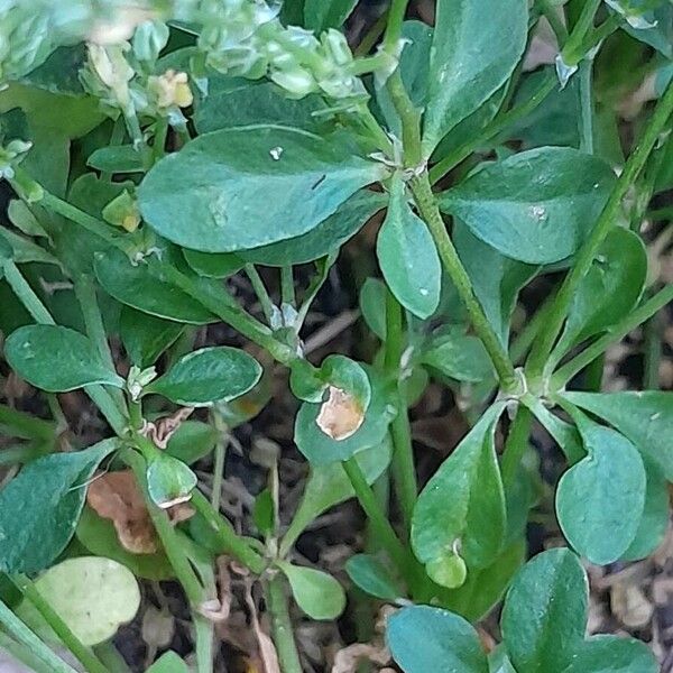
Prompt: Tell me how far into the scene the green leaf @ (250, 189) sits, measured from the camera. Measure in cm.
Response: 9.9

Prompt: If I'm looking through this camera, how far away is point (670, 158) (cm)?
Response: 11.5

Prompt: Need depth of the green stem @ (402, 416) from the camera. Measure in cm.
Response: 12.2

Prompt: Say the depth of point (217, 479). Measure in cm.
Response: 13.2

